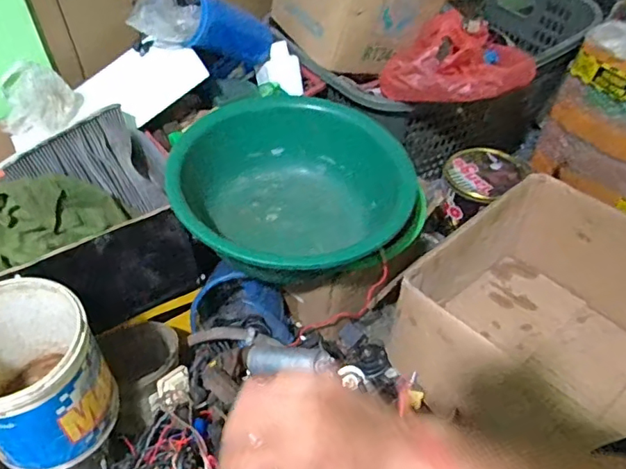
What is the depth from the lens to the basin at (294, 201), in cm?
81.8
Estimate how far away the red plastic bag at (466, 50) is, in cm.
84.7
